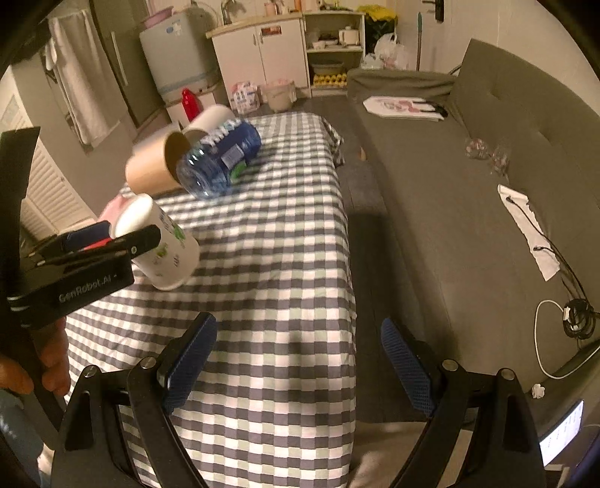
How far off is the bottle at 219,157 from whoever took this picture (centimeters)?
24.3cm from the camera.

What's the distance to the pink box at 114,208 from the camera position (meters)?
Depth: 0.229m.

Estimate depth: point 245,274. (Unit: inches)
I'd say 8.3in.

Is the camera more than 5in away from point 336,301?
Yes

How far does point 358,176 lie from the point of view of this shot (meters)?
I'd estimate 1.052m.

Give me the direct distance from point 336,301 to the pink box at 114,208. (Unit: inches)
About 11.6in.

